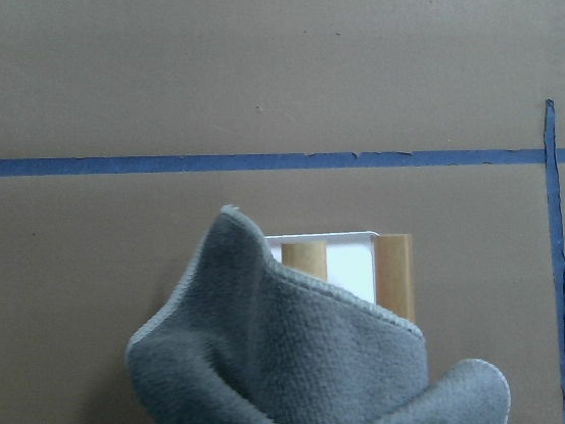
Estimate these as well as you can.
Find the depth of the spot at (444, 217). Give it in m. Return JSON.
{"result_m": 0.306}
How far does the spot at (130, 278) lie from the point of view of this shot? Give it in m. Return JSON.
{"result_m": 0.282}
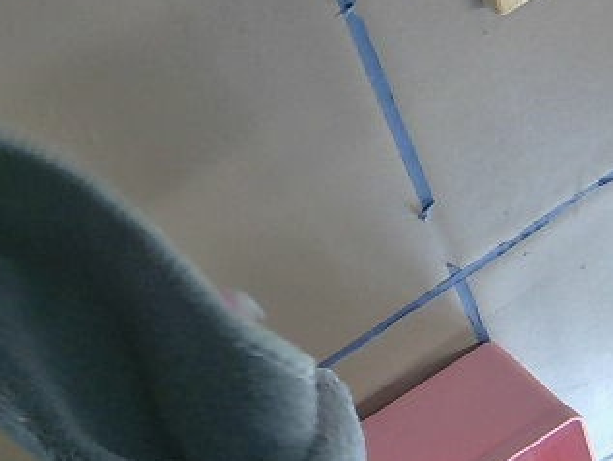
Find the depth of the spot at (302, 270). Give it in m. Return JSON.
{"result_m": 0.630}
How far does the spot at (292, 254) lie from the point of view of this shot? Give it in m. Return JSON.
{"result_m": 0.616}
